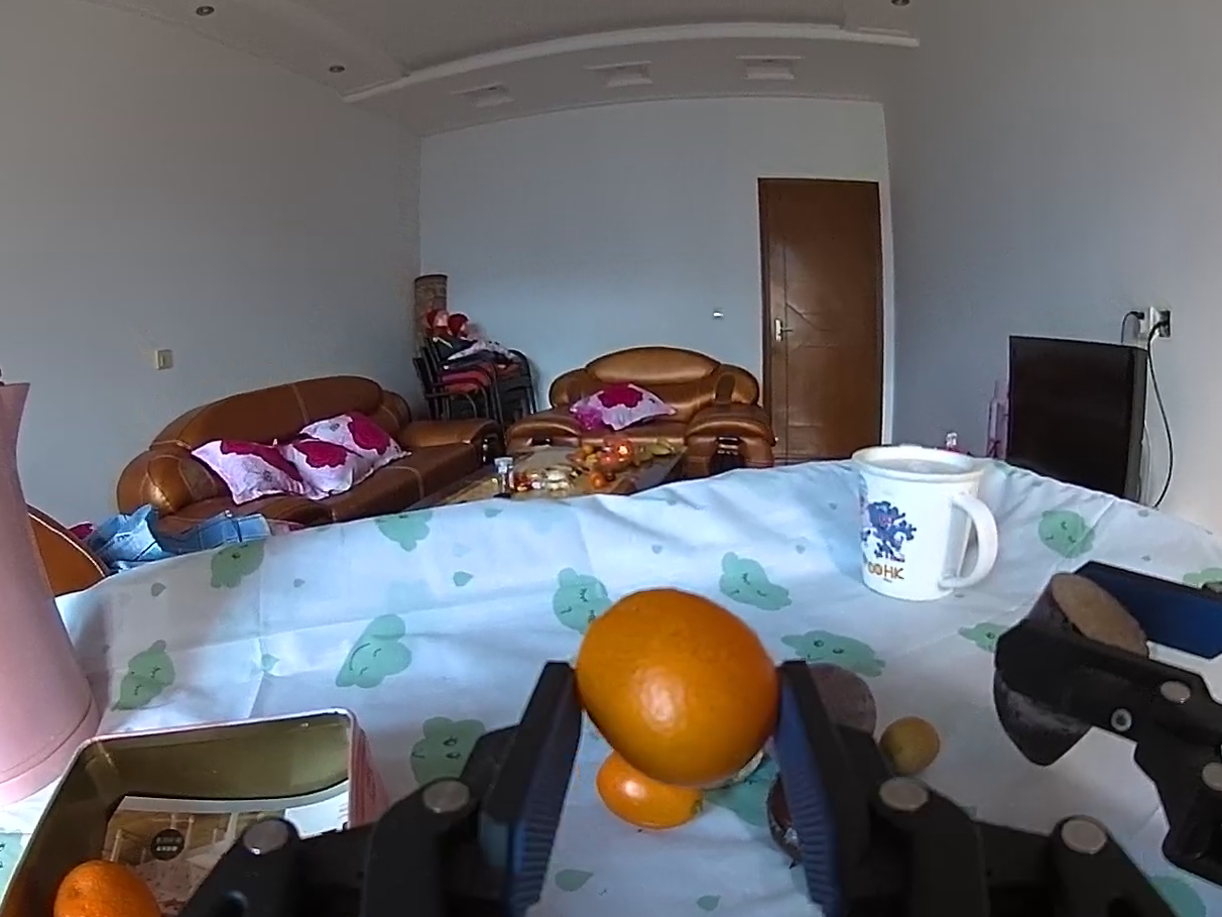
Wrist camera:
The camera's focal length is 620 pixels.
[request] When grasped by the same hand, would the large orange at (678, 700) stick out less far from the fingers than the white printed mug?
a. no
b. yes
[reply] b. yes
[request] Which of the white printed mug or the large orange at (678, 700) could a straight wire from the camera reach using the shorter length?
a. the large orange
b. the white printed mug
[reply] a. the large orange
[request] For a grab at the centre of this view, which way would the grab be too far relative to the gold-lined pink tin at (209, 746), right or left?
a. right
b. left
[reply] a. right
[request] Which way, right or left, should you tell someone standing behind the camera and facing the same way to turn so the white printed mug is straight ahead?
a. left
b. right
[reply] b. right
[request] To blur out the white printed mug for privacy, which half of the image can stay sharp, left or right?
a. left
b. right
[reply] a. left
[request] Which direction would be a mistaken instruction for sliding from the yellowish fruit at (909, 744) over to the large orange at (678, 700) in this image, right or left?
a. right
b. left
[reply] a. right
